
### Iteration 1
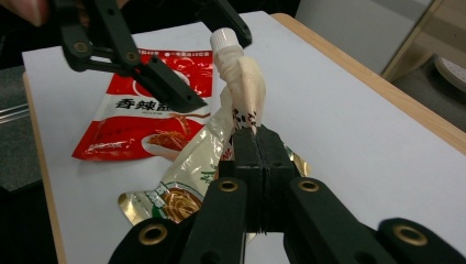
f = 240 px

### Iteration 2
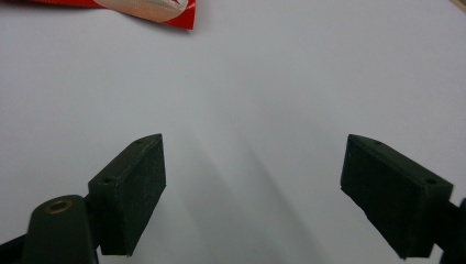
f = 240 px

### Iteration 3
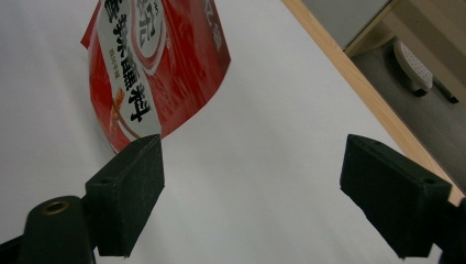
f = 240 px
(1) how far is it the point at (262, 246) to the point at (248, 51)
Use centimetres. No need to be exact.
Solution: 27 cm
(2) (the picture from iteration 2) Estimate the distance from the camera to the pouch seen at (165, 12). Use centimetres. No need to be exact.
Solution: 16 cm
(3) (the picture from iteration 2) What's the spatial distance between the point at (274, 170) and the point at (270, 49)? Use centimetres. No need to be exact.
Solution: 10 cm
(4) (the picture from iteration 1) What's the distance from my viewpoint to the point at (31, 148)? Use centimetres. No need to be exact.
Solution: 104 cm
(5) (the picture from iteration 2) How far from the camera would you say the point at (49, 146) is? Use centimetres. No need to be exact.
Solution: 12 cm
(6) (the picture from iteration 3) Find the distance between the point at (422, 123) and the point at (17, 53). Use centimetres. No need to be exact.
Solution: 187 cm
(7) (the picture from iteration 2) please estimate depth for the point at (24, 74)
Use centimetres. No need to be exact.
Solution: 13 cm
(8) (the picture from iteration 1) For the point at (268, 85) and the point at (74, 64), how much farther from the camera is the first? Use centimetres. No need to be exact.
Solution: 29 cm
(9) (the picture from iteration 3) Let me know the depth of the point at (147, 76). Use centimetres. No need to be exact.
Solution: 17 cm
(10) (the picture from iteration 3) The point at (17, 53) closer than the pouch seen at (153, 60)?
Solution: No
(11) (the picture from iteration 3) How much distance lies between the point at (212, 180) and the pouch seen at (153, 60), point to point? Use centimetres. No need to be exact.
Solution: 14 cm
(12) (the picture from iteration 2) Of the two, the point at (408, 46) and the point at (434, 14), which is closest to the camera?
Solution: The point at (408, 46)
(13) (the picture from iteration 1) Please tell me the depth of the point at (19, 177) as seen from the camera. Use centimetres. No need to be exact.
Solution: 95 cm
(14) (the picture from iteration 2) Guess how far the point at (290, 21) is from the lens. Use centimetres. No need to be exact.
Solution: 21 cm
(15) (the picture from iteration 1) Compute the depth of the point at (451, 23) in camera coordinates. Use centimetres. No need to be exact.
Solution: 107 cm
